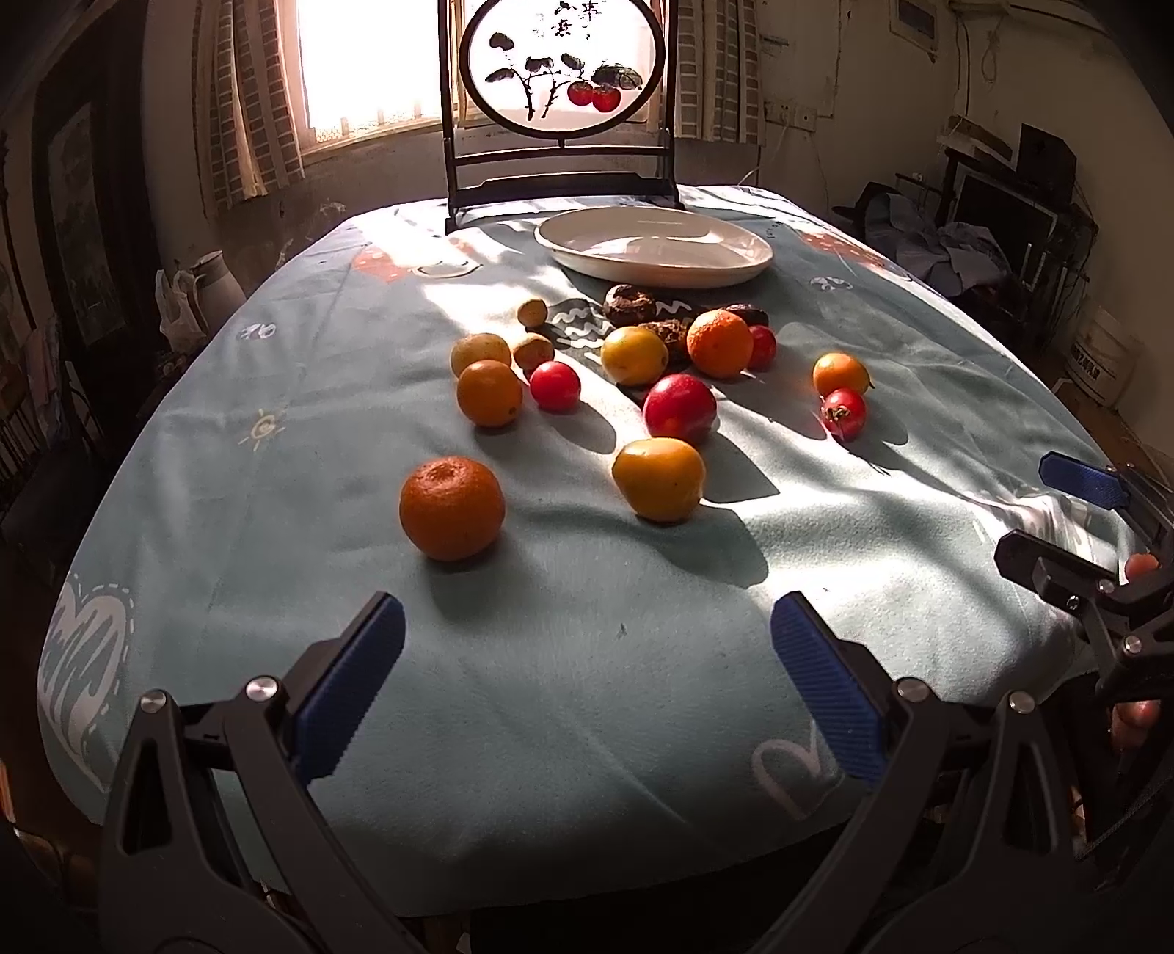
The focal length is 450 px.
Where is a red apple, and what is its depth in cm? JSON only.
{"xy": [679, 408], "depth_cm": 22.3}
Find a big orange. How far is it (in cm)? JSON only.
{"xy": [452, 507], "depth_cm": 17.3}
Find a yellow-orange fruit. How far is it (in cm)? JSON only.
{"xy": [659, 479], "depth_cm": 18.9}
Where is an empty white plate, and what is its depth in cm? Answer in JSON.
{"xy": [654, 244], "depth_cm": 48.9}
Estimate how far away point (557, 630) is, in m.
0.162
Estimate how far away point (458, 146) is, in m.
0.990
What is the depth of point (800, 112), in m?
0.993
